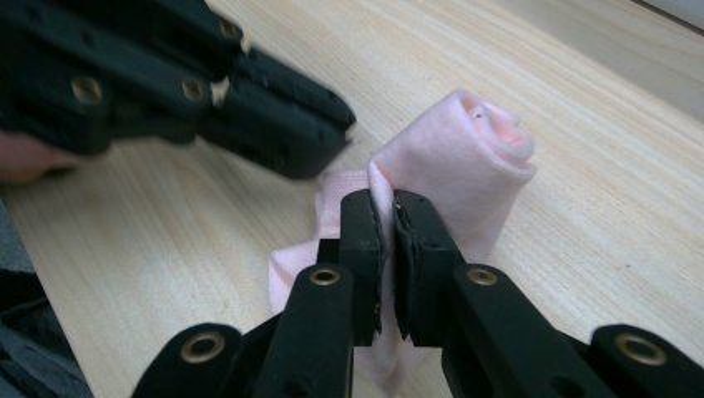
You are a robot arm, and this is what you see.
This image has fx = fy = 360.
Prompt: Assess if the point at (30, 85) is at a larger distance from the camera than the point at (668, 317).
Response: No.

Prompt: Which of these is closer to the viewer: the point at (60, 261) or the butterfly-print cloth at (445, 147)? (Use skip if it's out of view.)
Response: skip

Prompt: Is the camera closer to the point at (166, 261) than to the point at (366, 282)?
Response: No.

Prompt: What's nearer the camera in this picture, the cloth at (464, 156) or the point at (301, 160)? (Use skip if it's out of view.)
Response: The cloth at (464, 156).

